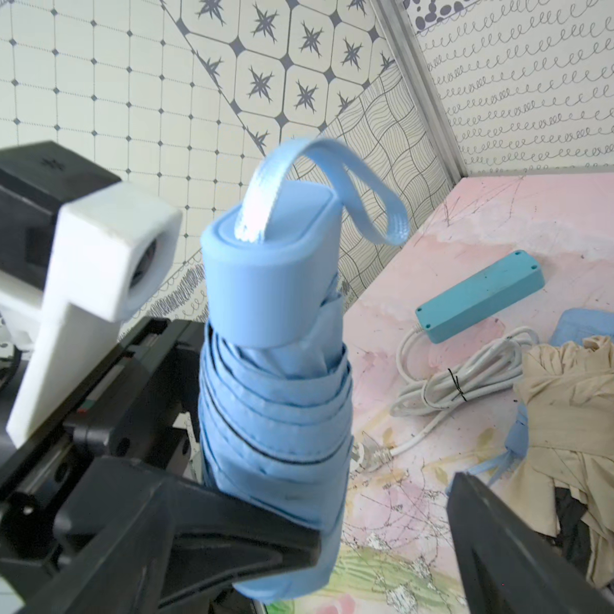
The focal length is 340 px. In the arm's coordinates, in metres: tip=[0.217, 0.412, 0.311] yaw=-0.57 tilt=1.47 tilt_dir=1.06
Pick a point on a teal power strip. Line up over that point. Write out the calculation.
Teal power strip: pixel (480, 297)
Where the gripper would land: below the image
Gap right in the image ≈ 0.104 m
Gap up in the image ≈ 0.330 m
Image right, in the arm's axes = (cos(yaw), sin(yaw)) = (cos(-0.57), sin(-0.57)) = (0.842, -0.540)
Image up, in the arm's axes = (-sin(yaw), cos(yaw)) = (0.540, 0.842)
Move = gap right × image right + gap up × image up = 0.104 × (0.842, -0.540) + 0.330 × (0.540, 0.842) = (0.266, 0.222) m
Target = tip + move = (0.217, 0.412) + (0.266, 0.222) = (0.483, 0.634) m
Distance to move = √(0.266² + 0.222²) = 0.346 m
Lined up to begin with (within 0.02 m)? 0.346 ≥ 0.02, so no
